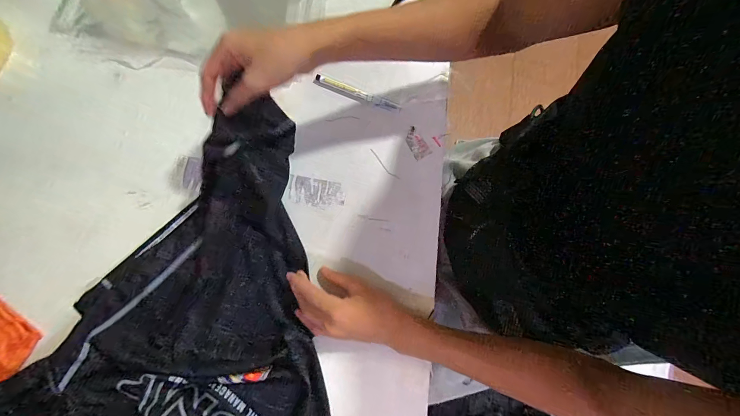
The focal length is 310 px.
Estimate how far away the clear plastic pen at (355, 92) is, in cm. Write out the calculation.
Opposite edges: (314, 79), (398, 109)
Physical size parallel to the image plane ~ 13.5 cm
Apparent size = sqrt((398 - 314)**2 + (109 - 79)**2) = 89 px
Distance from the camera = focal length * physical size / apparent size = 310 * 13.5 / 89 = 47.0 cm
